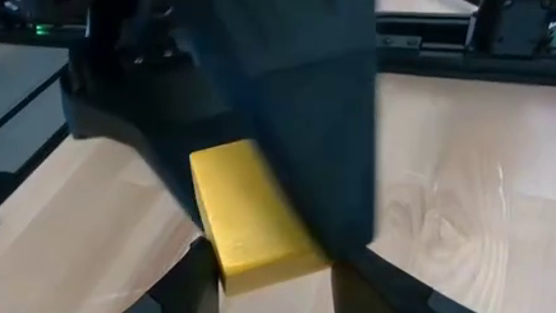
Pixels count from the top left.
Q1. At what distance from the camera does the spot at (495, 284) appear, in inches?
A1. Approximately 9.3 inches.

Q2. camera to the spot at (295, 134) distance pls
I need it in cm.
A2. Its depth is about 7.0 centimetres.

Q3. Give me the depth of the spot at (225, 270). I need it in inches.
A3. The camera is 3.2 inches from the spot at (225, 270).

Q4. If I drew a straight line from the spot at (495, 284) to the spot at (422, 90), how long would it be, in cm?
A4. About 18.4 centimetres apart.

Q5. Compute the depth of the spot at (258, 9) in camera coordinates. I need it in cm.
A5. Close to 6.6 centimetres.

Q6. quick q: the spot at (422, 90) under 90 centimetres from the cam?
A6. Yes

